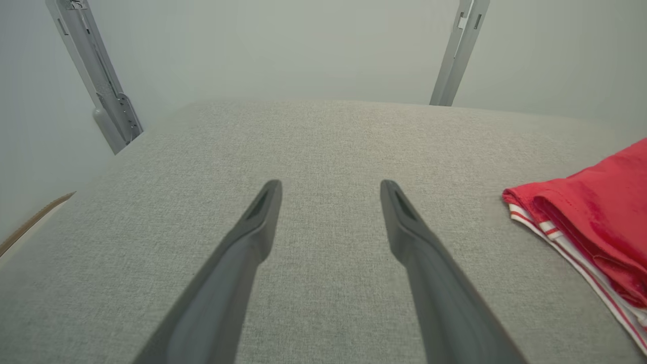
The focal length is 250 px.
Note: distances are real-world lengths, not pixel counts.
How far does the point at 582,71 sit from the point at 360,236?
0.939 m

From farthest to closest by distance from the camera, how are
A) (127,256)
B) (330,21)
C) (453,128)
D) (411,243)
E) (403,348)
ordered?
(330,21) > (453,128) > (127,256) > (403,348) > (411,243)

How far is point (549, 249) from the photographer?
213 millimetres

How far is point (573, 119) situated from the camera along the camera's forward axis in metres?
0.452

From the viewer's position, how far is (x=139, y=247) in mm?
205

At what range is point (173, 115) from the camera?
1.381ft

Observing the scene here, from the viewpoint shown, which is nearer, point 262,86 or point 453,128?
point 453,128

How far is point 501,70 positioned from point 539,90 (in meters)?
0.149

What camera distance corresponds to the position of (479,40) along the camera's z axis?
662 millimetres

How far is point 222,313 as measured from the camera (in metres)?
0.059

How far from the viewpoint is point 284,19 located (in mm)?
645

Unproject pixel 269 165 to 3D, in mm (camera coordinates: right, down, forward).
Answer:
(-62, -11, 287)

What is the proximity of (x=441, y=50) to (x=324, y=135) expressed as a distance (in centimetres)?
55.6

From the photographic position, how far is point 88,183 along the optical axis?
0.284 metres

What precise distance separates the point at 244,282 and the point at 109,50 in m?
0.947

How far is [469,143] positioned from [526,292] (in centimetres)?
20.8

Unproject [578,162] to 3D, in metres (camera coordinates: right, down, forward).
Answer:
(0.344, -0.017, 0.319)

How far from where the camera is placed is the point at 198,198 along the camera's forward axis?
0.809 ft

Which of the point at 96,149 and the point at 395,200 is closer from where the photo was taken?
the point at 395,200

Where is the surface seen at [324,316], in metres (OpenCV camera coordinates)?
(0.001, 0.100, 0.173)

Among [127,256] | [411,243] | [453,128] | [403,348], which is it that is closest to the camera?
[411,243]

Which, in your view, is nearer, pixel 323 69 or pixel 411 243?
pixel 411 243

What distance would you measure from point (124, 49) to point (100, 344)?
2.726ft
